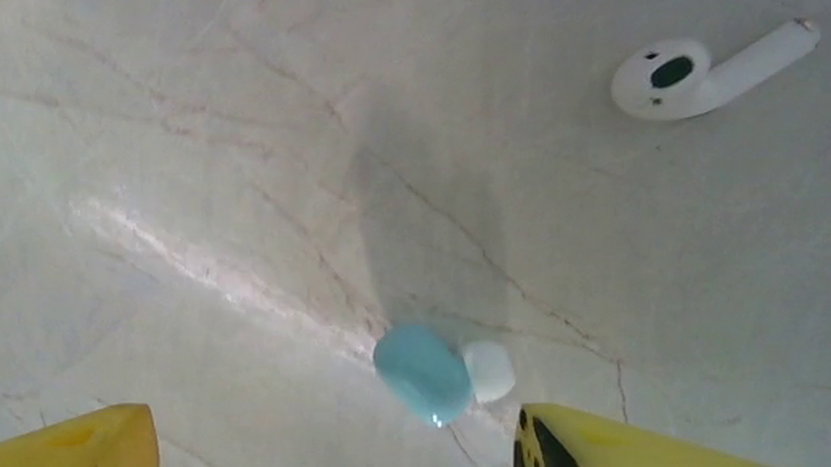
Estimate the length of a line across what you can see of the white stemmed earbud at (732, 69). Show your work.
Physical size ≈ 3.2 cm
Endpoints: (610, 90), (801, 58)
Apparent size = √((801 - 610)² + (90 - 58)²) = 194 px
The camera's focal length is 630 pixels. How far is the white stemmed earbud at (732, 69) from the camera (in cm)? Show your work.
Distance = focal length × physical size / apparent size = 630 × 3.2 / 194 = 10.4 cm
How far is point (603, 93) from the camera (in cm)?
11.7
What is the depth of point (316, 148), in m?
0.132
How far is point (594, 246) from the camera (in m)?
0.122
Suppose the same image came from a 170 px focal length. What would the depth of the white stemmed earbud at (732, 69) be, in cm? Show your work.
Distance = focal length × physical size / apparent size = 170 × 3.2 / 194 = 2.8 cm
